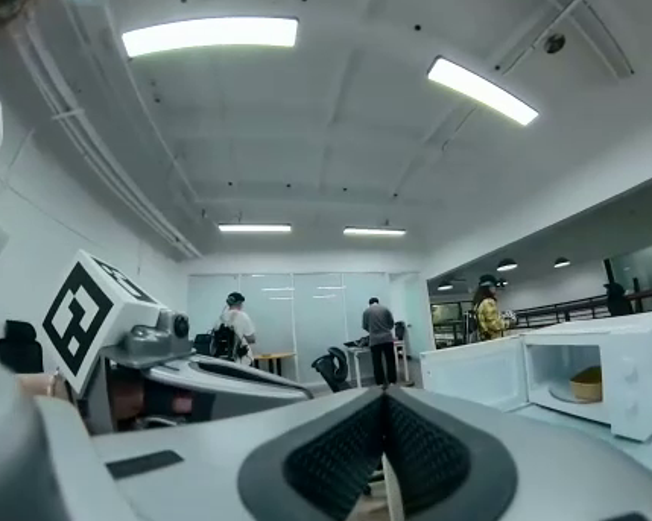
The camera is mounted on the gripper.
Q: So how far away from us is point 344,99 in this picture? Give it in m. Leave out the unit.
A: 2.60
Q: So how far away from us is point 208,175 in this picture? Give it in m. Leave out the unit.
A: 3.98
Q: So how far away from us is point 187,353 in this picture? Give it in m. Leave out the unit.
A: 0.19
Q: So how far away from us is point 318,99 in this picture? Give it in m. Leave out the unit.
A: 2.64
